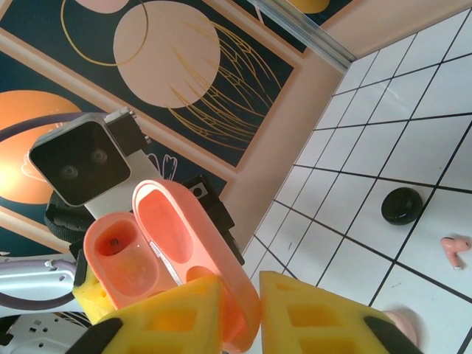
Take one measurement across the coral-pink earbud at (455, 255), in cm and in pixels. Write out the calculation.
Real size ~ 2.9 cm
Edge pixels: (455, 239), (455, 269)
Size in the image = 269 - 239 = 30 px
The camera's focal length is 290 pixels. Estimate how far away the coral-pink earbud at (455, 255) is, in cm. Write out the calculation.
Depth = focal length * real size / size in the image = 290 * 2.9 / 30 = 28.0 cm
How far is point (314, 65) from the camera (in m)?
0.784
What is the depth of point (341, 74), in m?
0.803
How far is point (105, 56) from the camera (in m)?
0.675
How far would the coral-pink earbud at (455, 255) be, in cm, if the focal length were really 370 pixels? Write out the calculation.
Depth = focal length * real size / size in the image = 370 * 2.9 / 30 = 35.8 cm
